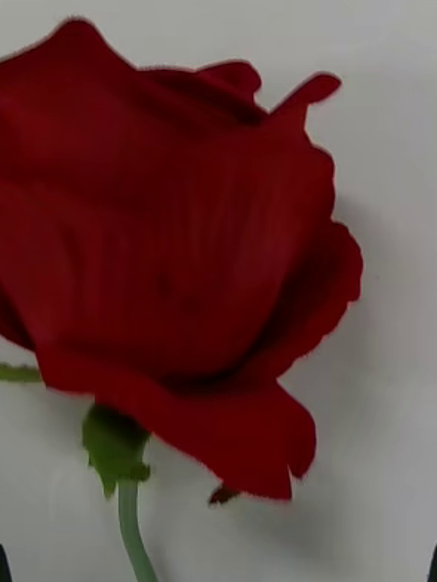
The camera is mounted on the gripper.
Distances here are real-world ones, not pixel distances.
Input: How far is point (x=62, y=2) located from point (x=417, y=42)? Roughly is fine.
Output: roughly 10 cm
Input: How far is point (x=418, y=439) located from point (x=255, y=314)? Roughly is fine.
Output: roughly 6 cm
Input: How far is point (x=2, y=508) located from point (x=217, y=205)? Roughly is fine.
Output: roughly 11 cm
Input: Is point (x=62, y=2) in front of point (x=418, y=439), as seen from the camera?
Output: no
Input: What is the distance between the camera and point (x=417, y=42)? Roughly is fine.
Output: roughly 14 cm
Input: Do you think point (x=2, y=508) or point (x=255, y=314) is closer to the camera?
Output: point (x=255, y=314)
Input: I need to know which of point (x=0, y=409) and point (x=217, y=205) is farther from the camera.
Output: point (x=0, y=409)
